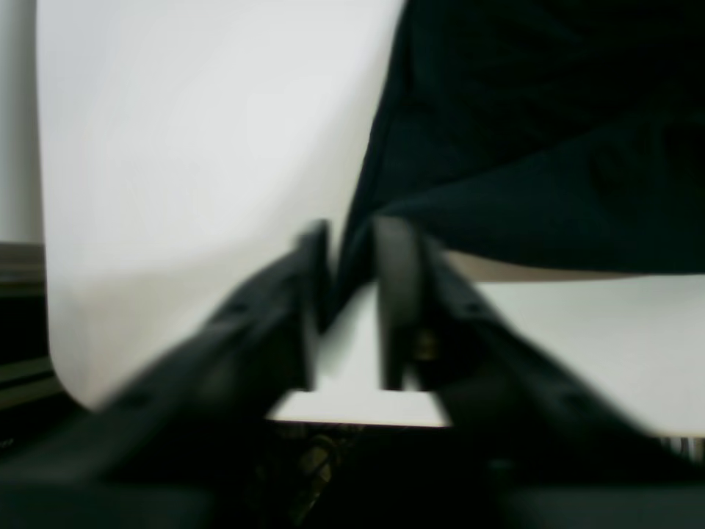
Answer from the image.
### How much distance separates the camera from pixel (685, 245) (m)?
Pixel (685, 245) lies at roughly 0.170 m from the camera.

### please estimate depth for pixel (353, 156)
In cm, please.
Pixel (353, 156) lies at roughly 22.5 cm from the camera.

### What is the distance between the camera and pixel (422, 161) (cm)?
The depth of pixel (422, 161) is 20.3 cm.

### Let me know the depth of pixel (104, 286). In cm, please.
The distance from the camera to pixel (104, 286) is 28.9 cm.

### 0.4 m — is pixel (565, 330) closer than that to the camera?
Yes.

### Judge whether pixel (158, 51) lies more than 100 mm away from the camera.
Yes.

